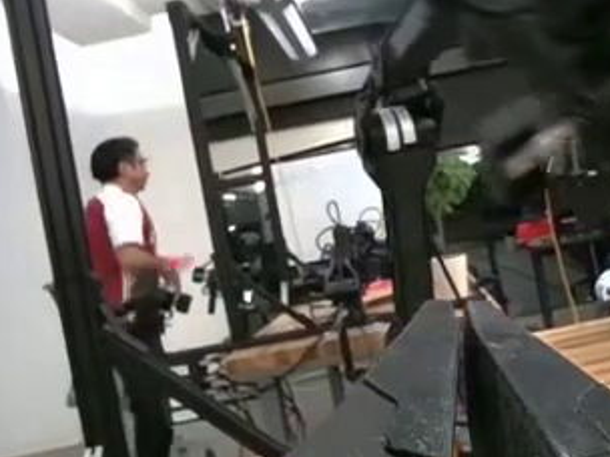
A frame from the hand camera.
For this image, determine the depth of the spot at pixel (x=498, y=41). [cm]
36.4
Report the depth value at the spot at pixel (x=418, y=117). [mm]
649
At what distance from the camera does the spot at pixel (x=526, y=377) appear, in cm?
7.5
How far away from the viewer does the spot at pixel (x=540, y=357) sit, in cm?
8.0
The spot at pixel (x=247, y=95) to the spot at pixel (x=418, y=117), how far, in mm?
3152
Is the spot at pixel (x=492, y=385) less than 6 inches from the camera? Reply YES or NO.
YES
